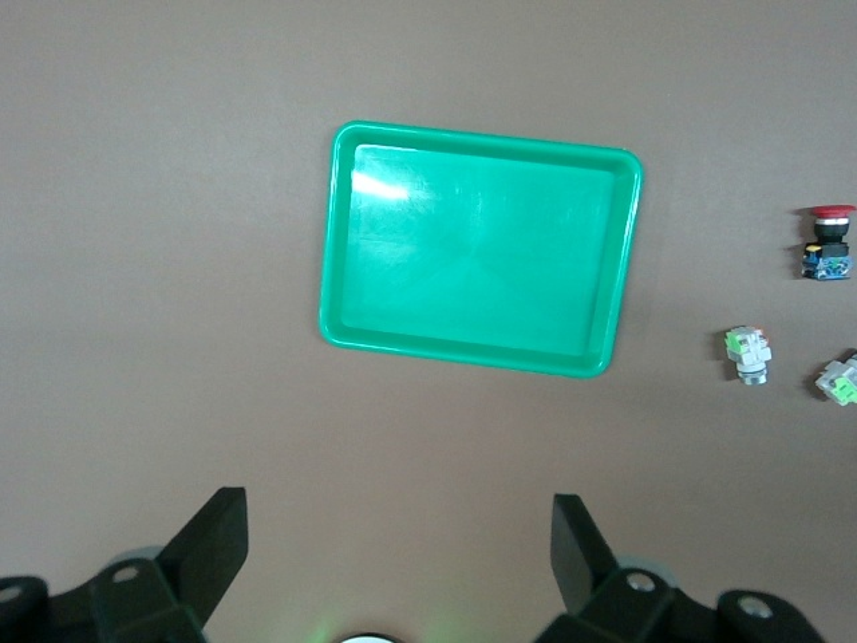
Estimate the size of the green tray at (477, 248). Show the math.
Physical span ≈ 33.5 cm
Edges: (326, 231), (627, 266)
Apparent span = sqrt((627 - 326)^2 + (266 - 231)^2) = 303 px
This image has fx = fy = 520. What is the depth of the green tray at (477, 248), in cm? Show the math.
Distance = focal length * physical span / apparent span = 520 * 33.5 / 303 = 57.5 cm
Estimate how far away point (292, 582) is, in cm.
69.5
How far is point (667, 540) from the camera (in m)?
0.650
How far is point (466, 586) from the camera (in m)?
0.680
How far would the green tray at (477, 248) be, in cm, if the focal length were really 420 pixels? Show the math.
Distance = focal length * physical span / apparent span = 420 * 33.5 / 303 = 46.4 cm
